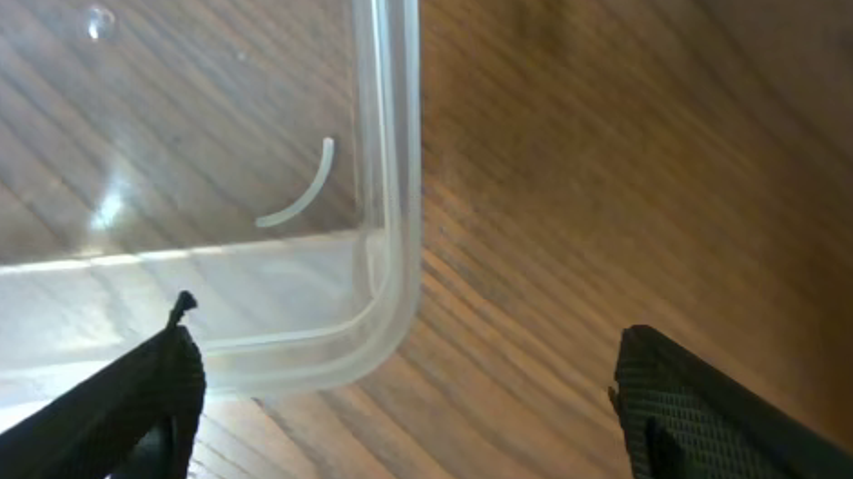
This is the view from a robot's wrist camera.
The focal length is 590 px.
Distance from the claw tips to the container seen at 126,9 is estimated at 166 mm.
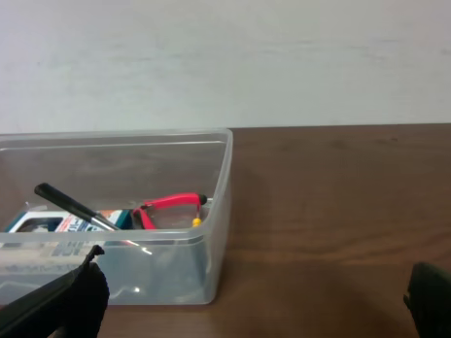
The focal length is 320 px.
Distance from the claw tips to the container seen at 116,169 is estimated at 364 mm.
